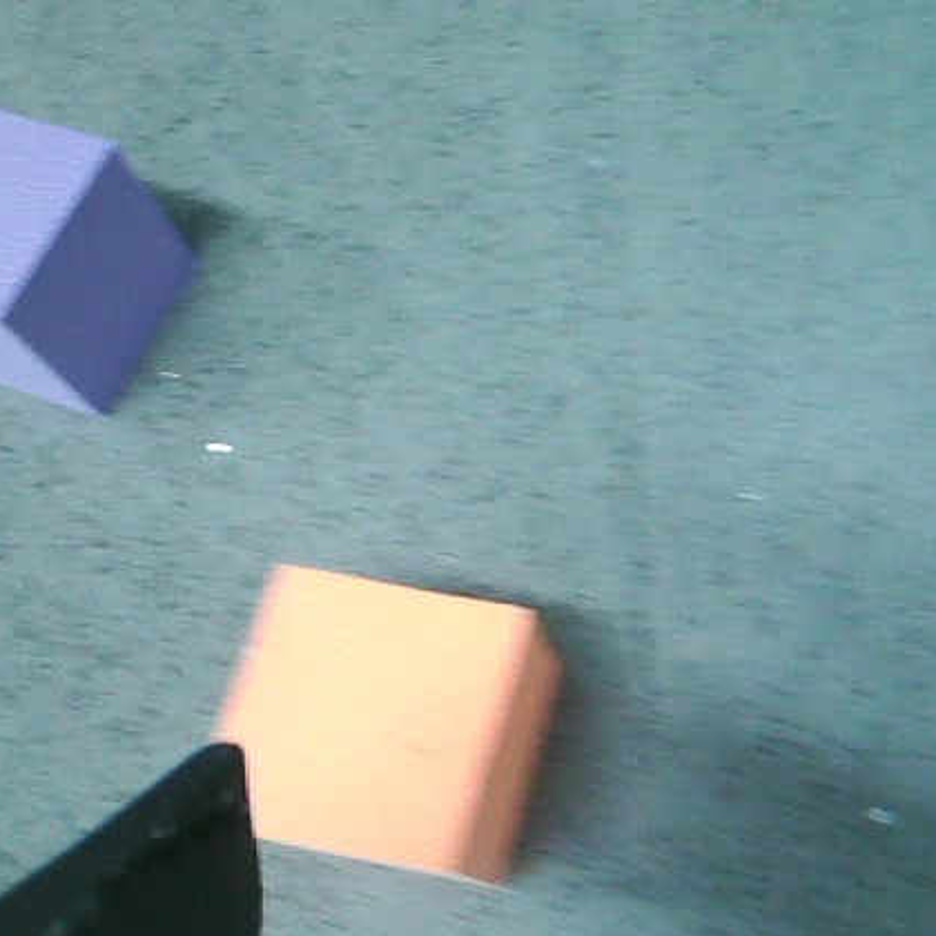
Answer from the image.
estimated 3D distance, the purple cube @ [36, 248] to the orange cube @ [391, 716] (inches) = 6.2
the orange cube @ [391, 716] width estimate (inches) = 2.3
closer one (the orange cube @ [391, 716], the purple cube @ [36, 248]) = orange cube
